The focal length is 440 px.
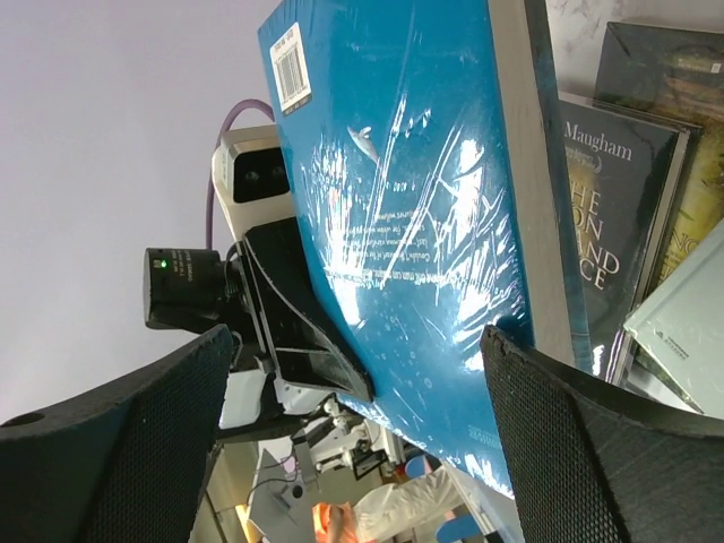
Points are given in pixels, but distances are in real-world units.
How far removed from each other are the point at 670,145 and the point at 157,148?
26.62 inches

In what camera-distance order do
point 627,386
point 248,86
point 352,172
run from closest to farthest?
point 352,172 < point 627,386 < point 248,86

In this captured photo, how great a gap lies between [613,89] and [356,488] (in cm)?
382.8

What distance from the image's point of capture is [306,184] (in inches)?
9.23

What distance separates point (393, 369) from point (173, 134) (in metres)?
0.629

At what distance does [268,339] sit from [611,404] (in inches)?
9.10

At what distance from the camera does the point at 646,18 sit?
0.881ft

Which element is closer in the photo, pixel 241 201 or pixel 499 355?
pixel 499 355

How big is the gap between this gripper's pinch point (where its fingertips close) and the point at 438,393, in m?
0.058

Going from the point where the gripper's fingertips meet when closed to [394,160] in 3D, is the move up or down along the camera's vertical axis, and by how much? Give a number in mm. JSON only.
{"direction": "up", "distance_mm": 63}

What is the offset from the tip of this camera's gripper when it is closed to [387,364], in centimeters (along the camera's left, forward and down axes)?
(-1.5, 6.5, 2.4)

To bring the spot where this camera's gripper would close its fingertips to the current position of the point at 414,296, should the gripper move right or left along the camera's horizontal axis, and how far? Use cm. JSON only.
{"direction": "right", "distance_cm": 2.4}

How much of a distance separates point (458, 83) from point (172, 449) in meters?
0.126

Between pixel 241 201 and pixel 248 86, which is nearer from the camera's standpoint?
pixel 241 201

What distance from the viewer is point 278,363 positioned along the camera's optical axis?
0.914 feet

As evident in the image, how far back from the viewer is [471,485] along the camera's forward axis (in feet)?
2.720

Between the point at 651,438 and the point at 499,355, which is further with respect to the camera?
the point at 499,355

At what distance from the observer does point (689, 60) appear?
237 mm

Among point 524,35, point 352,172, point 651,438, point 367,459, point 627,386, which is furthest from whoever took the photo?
point 367,459

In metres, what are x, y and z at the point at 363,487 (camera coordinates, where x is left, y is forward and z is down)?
(-0.031, 3.627, 1.769)

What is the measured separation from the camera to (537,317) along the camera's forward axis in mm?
137

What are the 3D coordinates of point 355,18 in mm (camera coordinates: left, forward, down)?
(2, 164, -95)

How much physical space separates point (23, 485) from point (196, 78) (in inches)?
28.62

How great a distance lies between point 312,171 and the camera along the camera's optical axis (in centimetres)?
22.3

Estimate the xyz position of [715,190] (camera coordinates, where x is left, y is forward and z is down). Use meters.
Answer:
(-0.195, 0.239, -0.045)

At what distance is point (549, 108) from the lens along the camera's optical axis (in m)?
0.131

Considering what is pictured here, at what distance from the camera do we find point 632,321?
289mm
